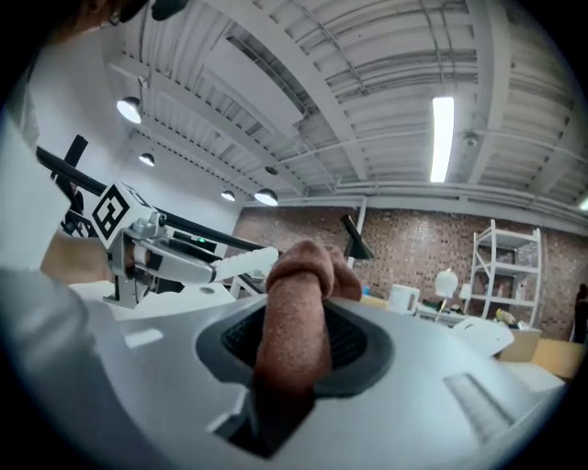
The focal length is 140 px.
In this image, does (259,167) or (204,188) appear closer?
(259,167)

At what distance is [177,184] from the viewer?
435.0 centimetres

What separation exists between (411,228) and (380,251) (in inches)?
26.99

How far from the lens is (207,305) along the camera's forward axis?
1.197 ft

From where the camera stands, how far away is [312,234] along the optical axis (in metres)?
3.378

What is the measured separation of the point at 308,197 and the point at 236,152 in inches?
92.93

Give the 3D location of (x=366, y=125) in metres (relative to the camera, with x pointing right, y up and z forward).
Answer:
(1.037, 1.514, 1.595)

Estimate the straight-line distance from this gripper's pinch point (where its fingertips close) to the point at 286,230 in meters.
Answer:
3.934

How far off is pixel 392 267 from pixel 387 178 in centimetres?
175.1

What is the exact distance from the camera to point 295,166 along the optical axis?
3.219m

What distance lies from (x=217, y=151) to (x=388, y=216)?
475.5 centimetres

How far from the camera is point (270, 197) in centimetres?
282.8

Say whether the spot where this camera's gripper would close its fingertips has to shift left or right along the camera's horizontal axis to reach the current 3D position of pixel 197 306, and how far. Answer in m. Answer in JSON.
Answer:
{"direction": "left", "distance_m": 0.287}

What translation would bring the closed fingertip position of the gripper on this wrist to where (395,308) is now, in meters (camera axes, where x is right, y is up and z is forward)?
(0.676, -0.474, 0.618)

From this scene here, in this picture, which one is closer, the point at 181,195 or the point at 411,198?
the point at 411,198

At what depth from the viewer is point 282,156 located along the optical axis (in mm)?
3026

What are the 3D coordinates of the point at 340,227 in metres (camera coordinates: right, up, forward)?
(1.011, 0.053, 2.967)

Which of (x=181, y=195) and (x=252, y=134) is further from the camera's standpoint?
(x=181, y=195)

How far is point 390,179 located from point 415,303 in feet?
8.403

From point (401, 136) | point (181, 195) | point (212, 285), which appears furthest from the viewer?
point (181, 195)

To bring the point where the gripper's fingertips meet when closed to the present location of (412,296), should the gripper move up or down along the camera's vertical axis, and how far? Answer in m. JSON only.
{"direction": "down", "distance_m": 0.391}

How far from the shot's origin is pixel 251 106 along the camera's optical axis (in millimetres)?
1625

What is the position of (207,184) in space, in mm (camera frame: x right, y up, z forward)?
(-3725, 1906, 5198)

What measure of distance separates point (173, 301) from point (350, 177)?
331.6 cm

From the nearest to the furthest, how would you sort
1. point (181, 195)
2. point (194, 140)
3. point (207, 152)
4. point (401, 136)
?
point (401, 136) < point (194, 140) < point (207, 152) < point (181, 195)

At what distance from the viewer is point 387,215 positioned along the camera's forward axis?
7.796ft

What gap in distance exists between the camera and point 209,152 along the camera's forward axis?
11.963ft
